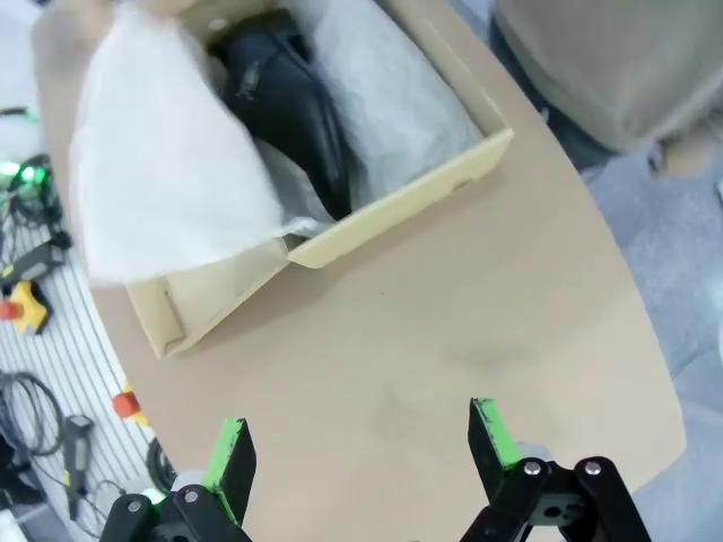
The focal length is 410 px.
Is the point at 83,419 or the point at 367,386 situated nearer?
the point at 367,386

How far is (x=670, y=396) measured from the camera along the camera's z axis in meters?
0.386

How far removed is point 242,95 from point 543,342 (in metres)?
0.406

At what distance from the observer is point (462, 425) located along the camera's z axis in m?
0.414

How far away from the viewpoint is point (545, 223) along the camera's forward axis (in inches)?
16.25

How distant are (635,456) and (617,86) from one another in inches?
17.29

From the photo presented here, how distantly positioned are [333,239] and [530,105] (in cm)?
28.6

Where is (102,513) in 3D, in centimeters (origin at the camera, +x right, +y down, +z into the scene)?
(-49.7, 44.9, 58.9)

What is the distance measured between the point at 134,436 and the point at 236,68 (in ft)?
1.964

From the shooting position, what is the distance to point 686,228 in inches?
46.79

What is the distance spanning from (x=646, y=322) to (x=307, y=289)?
0.391 meters

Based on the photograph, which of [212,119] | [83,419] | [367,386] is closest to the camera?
[212,119]

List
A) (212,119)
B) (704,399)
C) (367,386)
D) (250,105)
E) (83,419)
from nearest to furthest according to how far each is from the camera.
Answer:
(212,119)
(250,105)
(367,386)
(83,419)
(704,399)

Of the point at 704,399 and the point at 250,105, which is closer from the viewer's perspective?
the point at 250,105

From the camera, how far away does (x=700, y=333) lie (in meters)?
1.170

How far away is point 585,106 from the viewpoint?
45.9cm

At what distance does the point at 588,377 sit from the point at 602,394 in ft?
0.099

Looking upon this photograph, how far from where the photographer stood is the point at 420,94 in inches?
12.94

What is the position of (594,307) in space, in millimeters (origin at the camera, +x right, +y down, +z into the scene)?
(257, 31, 403)

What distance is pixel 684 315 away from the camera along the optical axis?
3.896 ft

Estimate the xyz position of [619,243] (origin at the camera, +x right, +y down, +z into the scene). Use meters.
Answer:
(0.892, -0.125, 1.225)

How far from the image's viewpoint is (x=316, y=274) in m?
0.438

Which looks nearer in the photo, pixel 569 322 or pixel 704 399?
pixel 569 322
